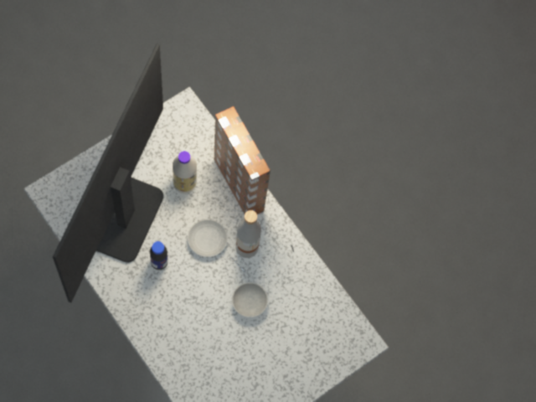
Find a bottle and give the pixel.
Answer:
(248, 235)

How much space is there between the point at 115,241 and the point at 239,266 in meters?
0.325

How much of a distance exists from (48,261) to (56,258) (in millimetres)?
1223

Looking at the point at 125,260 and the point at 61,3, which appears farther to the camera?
the point at 61,3

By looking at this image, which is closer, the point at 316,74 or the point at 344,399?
the point at 344,399

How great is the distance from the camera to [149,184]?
3.148m

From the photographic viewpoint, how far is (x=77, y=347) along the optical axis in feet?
12.179

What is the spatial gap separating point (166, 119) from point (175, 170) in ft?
0.787

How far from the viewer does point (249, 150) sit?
9.526 ft

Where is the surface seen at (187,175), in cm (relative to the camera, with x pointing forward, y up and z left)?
(304.0, 6.5, 20.4)

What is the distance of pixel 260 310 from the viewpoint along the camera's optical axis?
3.041 m

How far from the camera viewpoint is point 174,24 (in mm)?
4133

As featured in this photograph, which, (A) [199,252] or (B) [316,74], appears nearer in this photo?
(A) [199,252]

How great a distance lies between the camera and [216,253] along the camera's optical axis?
3083 mm

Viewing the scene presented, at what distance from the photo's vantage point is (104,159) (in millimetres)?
2692

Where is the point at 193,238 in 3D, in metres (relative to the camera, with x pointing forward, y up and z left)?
(3.104, -0.096, 0.193)

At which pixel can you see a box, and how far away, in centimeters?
[240,162], 290.5 centimeters

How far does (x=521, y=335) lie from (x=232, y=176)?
125.6 cm

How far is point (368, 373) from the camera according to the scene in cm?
373.4
